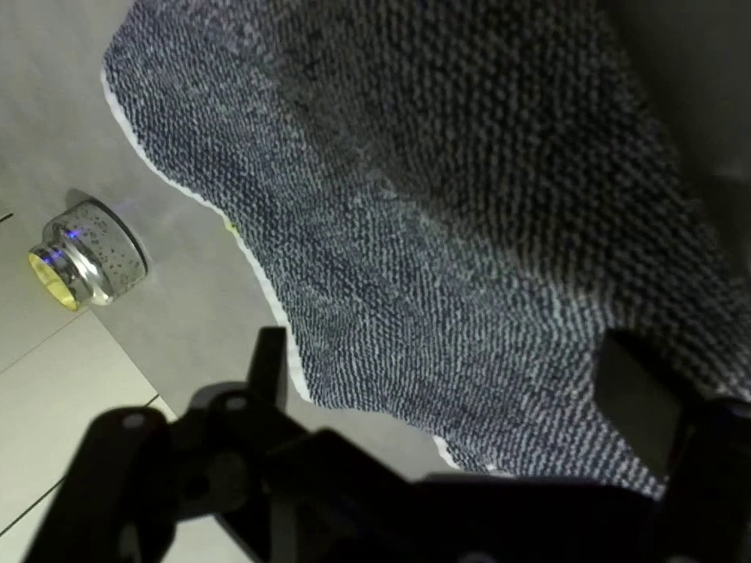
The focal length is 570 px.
How wide do my fingers need to spread to hold the small silver jar at (x=95, y=249) (millimetres)? 83mm
